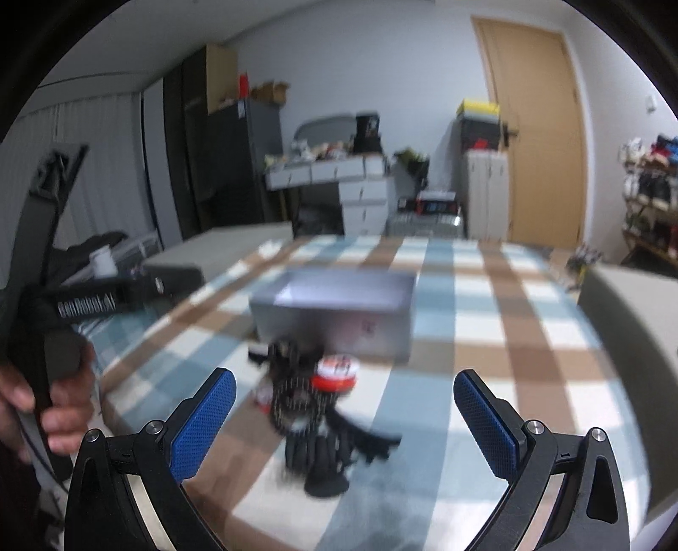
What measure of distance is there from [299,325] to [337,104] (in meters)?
2.26

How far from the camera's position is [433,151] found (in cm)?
178.7

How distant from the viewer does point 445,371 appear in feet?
0.79

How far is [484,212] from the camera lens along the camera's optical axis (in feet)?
4.70

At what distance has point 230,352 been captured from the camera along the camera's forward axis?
303 mm

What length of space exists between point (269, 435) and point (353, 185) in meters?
1.74

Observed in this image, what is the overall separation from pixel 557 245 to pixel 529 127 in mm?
1035

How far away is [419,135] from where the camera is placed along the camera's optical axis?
5.764ft

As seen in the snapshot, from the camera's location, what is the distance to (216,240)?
74.5 centimetres

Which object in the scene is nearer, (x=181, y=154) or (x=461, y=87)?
(x=461, y=87)

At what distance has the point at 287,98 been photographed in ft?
6.20

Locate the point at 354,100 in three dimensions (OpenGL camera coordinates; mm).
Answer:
(63, 1629, -1757)

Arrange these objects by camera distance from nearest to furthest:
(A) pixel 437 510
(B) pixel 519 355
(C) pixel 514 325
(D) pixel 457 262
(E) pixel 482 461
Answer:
(A) pixel 437 510 → (E) pixel 482 461 → (B) pixel 519 355 → (C) pixel 514 325 → (D) pixel 457 262

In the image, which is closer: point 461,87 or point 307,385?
point 307,385

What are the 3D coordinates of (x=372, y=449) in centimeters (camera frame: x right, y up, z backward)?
(1.9, -11.2, -16.6)

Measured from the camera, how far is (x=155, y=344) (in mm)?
324

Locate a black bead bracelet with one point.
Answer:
[296,403]

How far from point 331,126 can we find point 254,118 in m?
0.65

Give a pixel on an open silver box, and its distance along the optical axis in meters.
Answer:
[339,313], 0.258 meters
